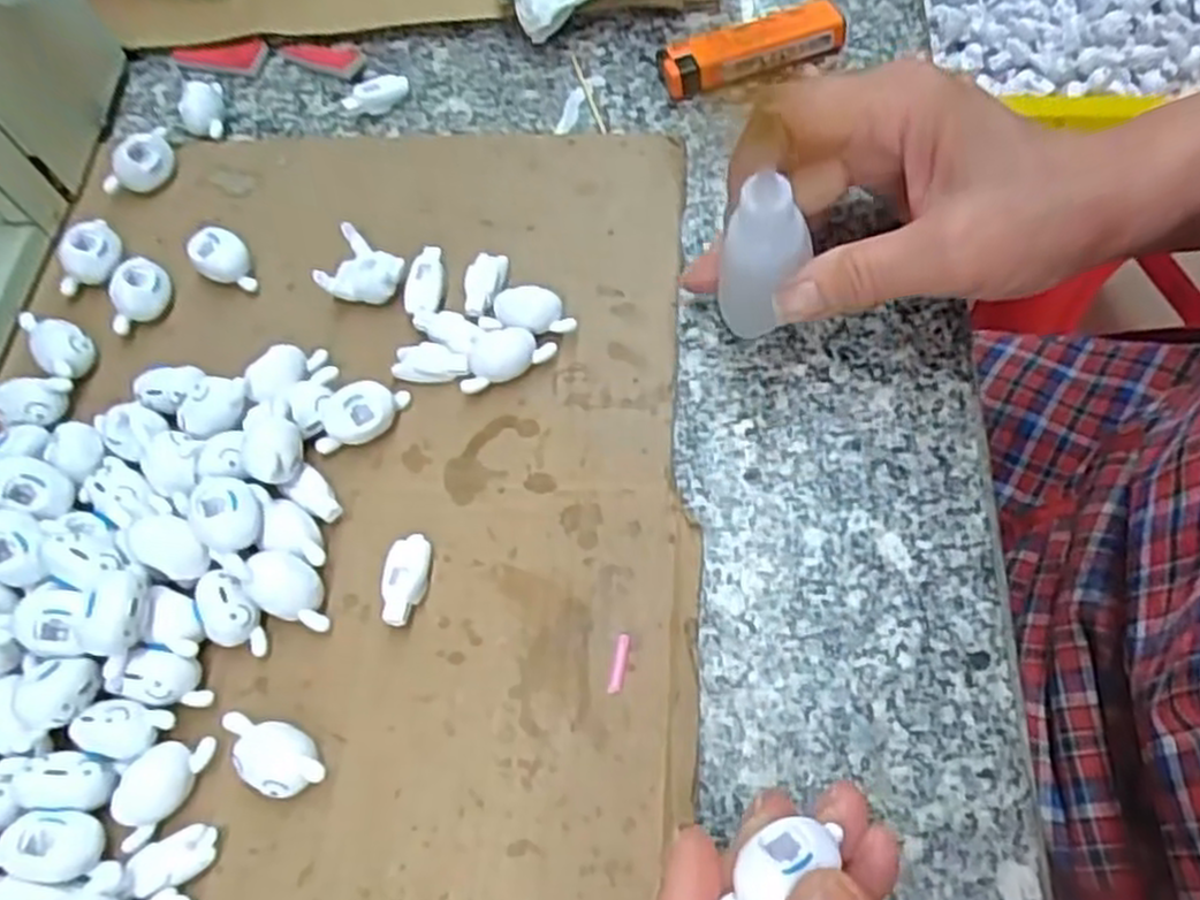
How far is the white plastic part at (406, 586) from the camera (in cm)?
27.5
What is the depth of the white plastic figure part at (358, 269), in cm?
32.2
